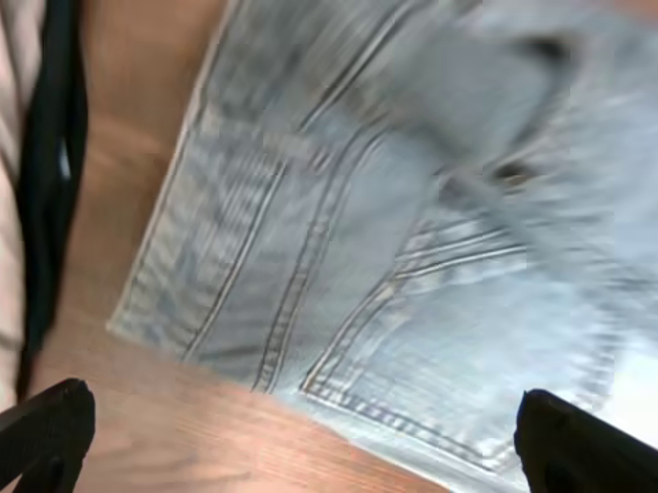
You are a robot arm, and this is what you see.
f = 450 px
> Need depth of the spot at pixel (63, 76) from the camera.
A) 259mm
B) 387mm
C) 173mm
C
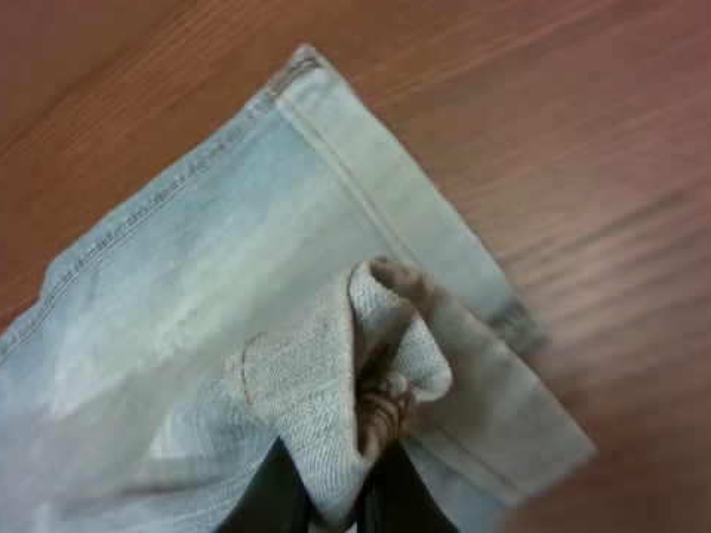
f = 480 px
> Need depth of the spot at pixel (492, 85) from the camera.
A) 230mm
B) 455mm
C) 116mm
A
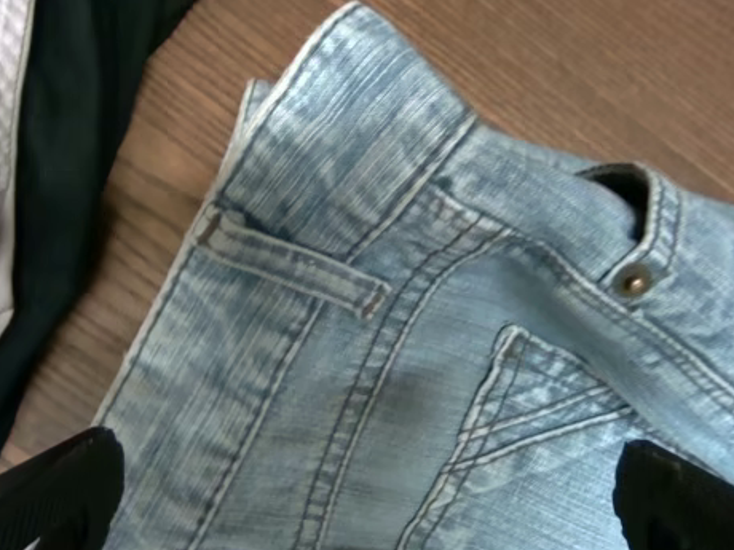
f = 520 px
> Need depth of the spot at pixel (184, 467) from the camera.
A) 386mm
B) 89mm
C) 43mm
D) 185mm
D
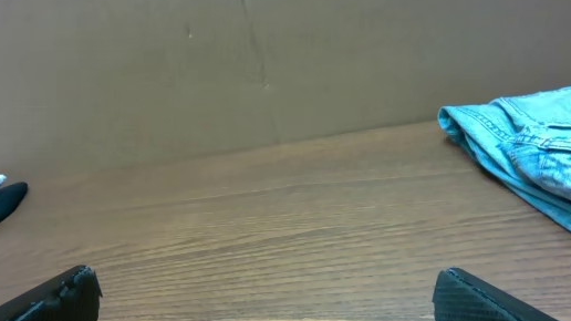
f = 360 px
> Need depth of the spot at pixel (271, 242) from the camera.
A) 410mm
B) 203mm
A
